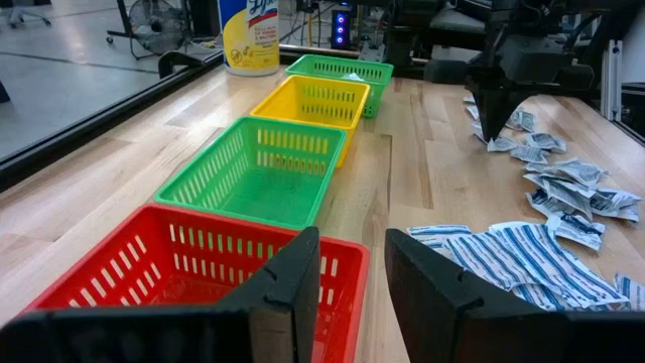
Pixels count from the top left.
> I need to point straight at the red basket at x=175, y=257. How much left/right, how much up/down?
A: left: 12.6 cm / down: 8.2 cm B: right: 12.6 cm / down: 8.2 cm C: left: 12.6 cm / up: 8.2 cm D: right: 12.6 cm / up: 8.2 cm
A
> I need the approach-axis distance from the fingertips to the red basket at x=175, y=257.
A: 8.4 cm B: 11.9 cm
B
> gap between jaw tips and the green tray at x=256, y=177?
A: 27.8 cm B: 3.4 cm C: 6.9 cm D: 13.8 cm
A
